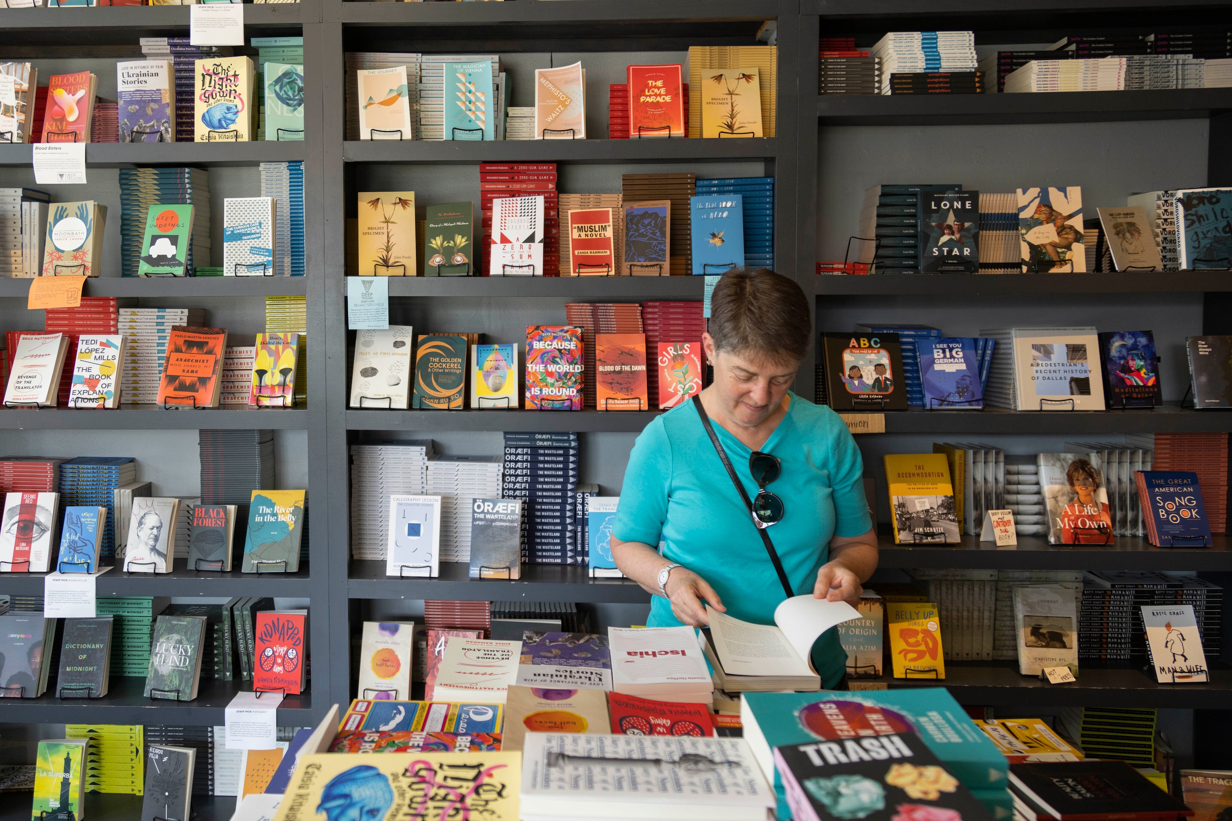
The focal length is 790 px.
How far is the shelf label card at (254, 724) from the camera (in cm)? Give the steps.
Endpoints: (224, 720), (276, 720)
Actual size: about 18.3 cm
Size in pixels = 276 - 224 = 52 px
Depth = focal length * actual size / size in pixels = 790 * 18.3 / 52 = 278.0 cm
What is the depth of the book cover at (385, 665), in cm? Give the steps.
Endpoints: (385, 622), (385, 699)
Actual size: about 28.4 cm
Size in pixels = 699 - 622 = 77 px
Depth = focal length * actual size / size in pixels = 790 * 28.4 / 77 = 291.4 cm
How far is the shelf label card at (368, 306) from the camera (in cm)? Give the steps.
Endpoints: (367, 276), (367, 329)
Actual size: about 18.3 cm
Size in pixels = 329 - 276 = 53 px
Depth = focal length * actual size / size in pixels = 790 * 18.3 / 53 = 272.8 cm
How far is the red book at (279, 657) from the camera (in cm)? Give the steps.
Endpoints: (283, 611), (279, 691)
Actual size: about 29.6 cm
Size in pixels = sqrt((283 - 279)^2 + (691 - 611)^2) = 80 px
Depth = focal length * actual size / size in pixels = 790 * 29.6 / 80 = 292.3 cm
